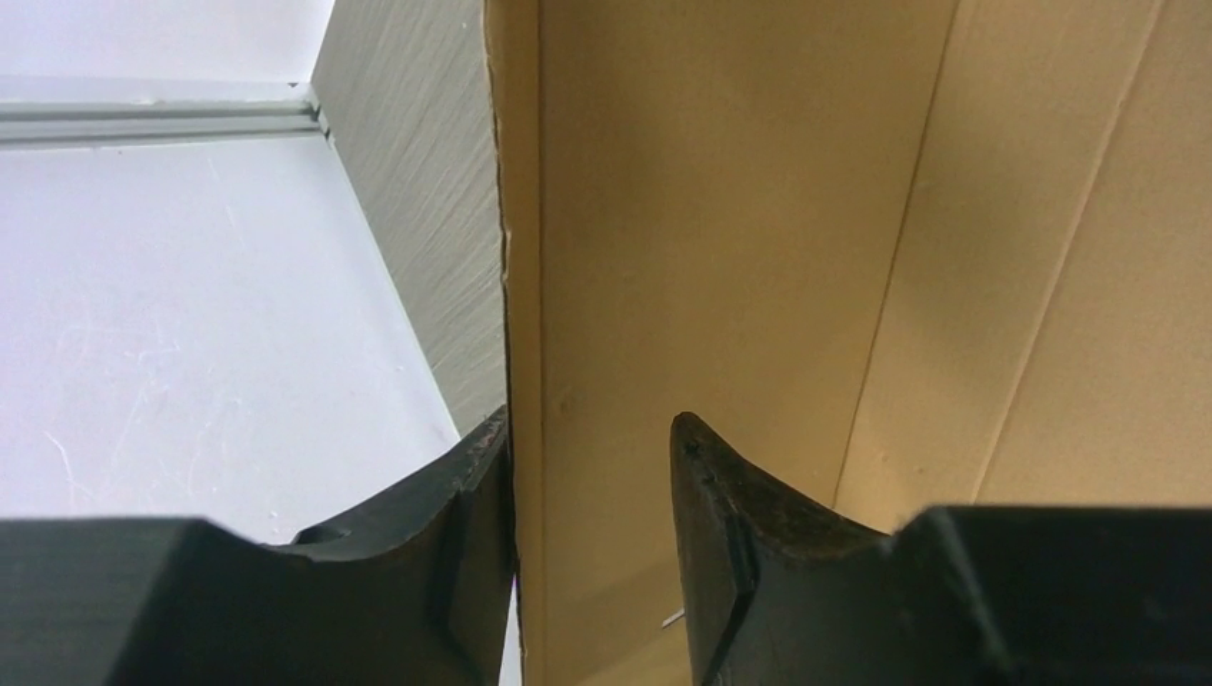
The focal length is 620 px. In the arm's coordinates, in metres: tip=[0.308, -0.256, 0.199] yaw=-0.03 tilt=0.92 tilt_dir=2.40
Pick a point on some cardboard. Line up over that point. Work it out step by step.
Cardboard: at (856, 206)
Spot straight below the gripper: (885, 296)
Error right in the picture ~ -0.003 m
Error up in the picture ~ 0.041 m
Picture right, in the arm's axes = (cos(yaw), sin(yaw)) = (cos(-0.03), sin(-0.03)) = (1.000, -0.030)
Picture up, in the arm's axes = (-sin(yaw), cos(yaw)) = (0.030, 1.000)
Move = error right * picture right + error up * picture up = -0.003 * (1.000, -0.030) + 0.041 * (0.030, 1.000) = (-0.002, 0.041) m
Target = tip + move = (0.308, -0.256) + (-0.002, 0.041) = (0.306, -0.215) m
Distance to move = sqrt((-0.002)**2 + 0.041**2) = 0.041 m
Lined up before the move (within 0.02 m)? 0.041 >= 0.02, so no
